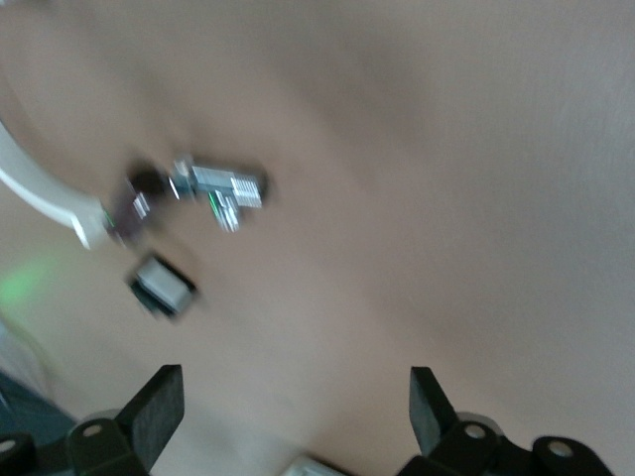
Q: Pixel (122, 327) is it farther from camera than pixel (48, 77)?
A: yep
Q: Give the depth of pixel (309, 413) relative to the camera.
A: The camera is 406 mm from pixel (309, 413).
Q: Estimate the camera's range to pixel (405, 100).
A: It's about 191 mm away.
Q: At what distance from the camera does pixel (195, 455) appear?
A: Estimated at 586 mm.
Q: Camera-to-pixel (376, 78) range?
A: Roughly 189 mm from the viewpoint.
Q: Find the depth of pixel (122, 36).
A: About 216 mm from the camera.
